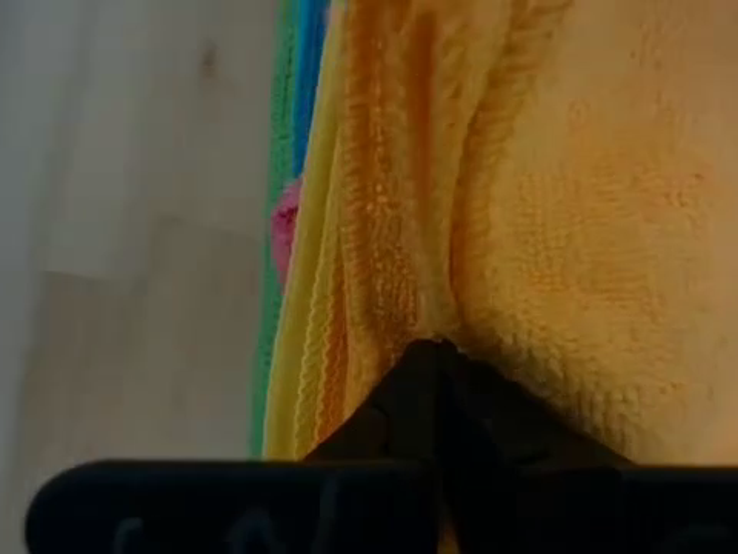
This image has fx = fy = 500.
How far into the scene is the spot at (672, 343), counting from the camera? 10.5 cm.
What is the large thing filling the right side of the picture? It is a fuzzy orange-yellow cloth, like a towel.
What's the distance from my viewpoint to the spot at (635, 206)? 10.7 cm.
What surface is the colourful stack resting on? The stack is resting on a pale surface that looks like wood.
distance camera the top orange towel at (624, 231) 10.6 cm.
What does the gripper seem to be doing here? Handling a stack of cloths
